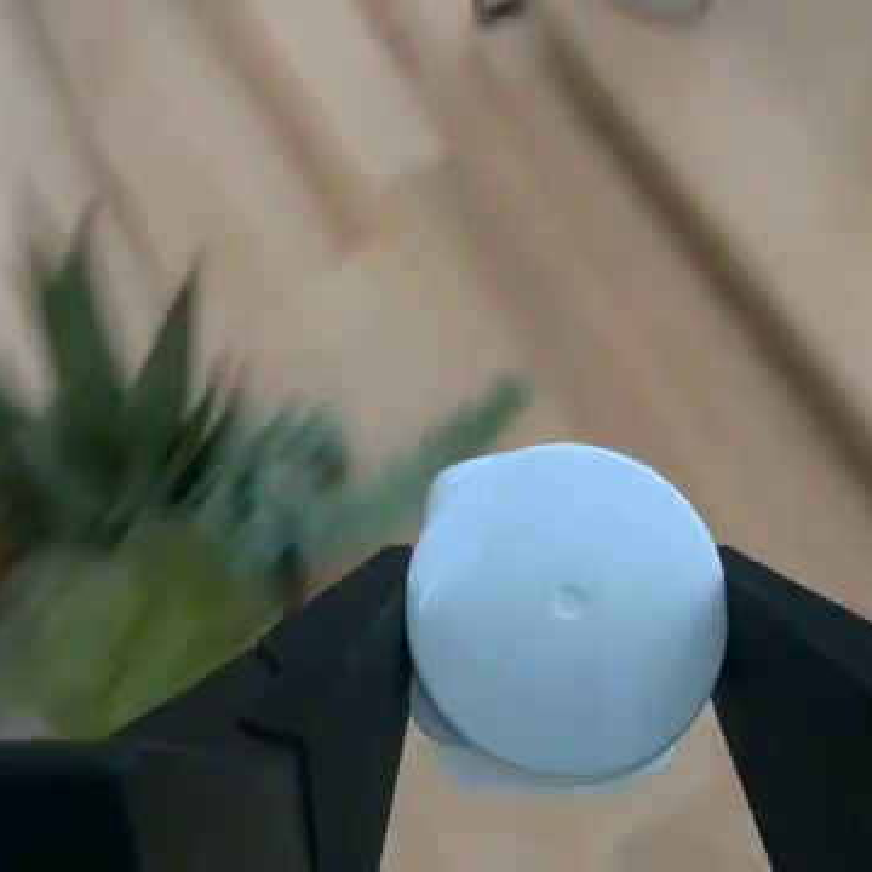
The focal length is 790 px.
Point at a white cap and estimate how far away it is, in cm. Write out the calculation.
Position in the image: (563, 604)
Endpoints: (566, 446), (566, 781)
Span in pixels = 781 - 446 = 335 px
Actual span ≈ 3.9 cm
Distance from the camera = focal length * actual span / span in pixels = 790 * 3.9 / 335 = 9.2 cm
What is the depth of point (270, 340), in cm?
31.6
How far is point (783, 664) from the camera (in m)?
0.081
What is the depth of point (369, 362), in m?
0.313
